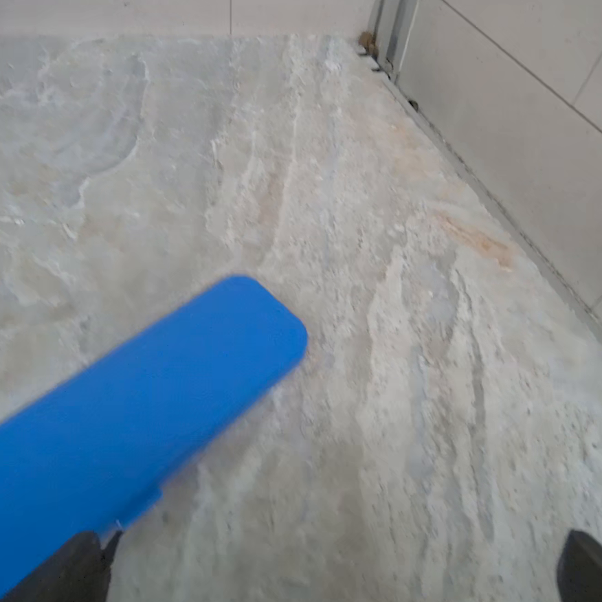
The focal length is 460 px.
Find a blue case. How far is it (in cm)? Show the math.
Pixel: (67, 471)
Edges: (17, 414), (99, 533)
Span in the image = sqrt((99 - 17)**2 + (533 - 414)**2) = 145 px
Actual span ~ 4.8 cm
Depth = focal length * actual span / span in the image = 460 * 4.8 / 145 = 15.2 cm
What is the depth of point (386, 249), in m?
0.266
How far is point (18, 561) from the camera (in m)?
0.131
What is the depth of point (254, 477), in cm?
17.3
